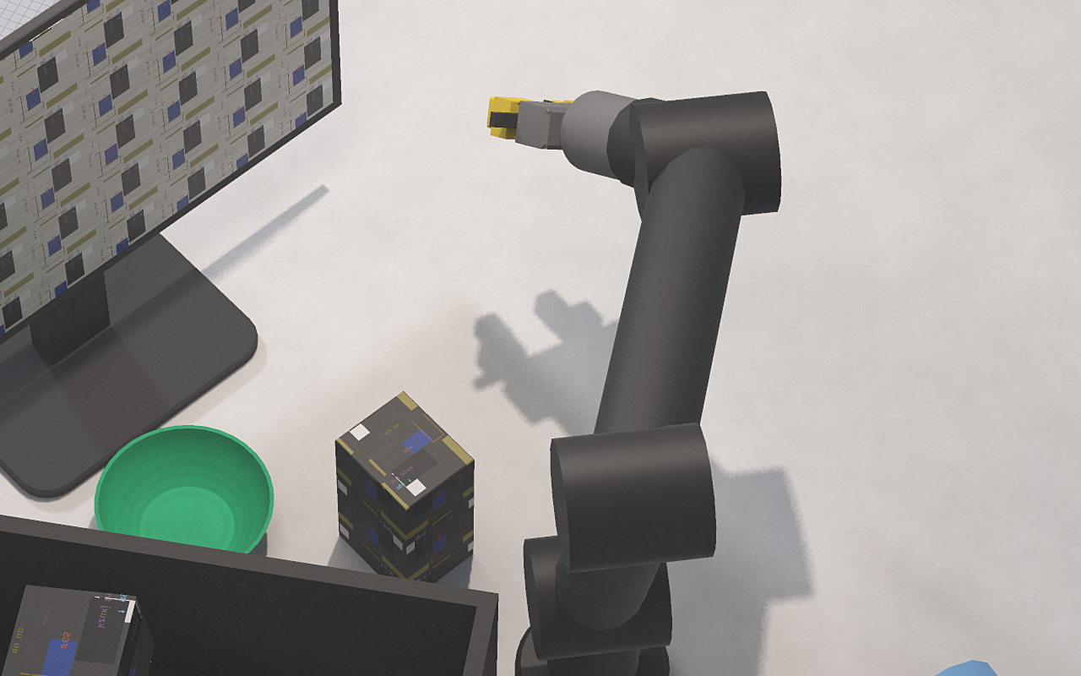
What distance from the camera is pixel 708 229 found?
100.65 inches

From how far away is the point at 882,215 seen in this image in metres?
3.030

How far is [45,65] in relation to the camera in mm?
2635

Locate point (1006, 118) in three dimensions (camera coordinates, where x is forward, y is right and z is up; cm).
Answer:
(308.5, 36.8, 17.3)

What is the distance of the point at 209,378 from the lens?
2921mm

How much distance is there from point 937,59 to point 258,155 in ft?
1.867

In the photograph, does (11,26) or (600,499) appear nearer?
(600,499)

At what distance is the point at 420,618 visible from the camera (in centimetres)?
266.0

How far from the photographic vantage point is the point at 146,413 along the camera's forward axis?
2.903 metres

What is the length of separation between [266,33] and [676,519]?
24.23 inches

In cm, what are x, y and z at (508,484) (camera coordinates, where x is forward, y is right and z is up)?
(288.7, -2.3, -10.8)

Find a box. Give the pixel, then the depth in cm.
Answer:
(405, 493), 272.7 cm

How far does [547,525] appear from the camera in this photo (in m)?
2.868

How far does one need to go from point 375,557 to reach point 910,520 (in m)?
0.397

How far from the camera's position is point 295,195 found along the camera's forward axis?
302.9cm

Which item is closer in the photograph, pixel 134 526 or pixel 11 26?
pixel 134 526

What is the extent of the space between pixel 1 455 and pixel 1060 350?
801 millimetres

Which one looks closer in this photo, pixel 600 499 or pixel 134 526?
pixel 600 499
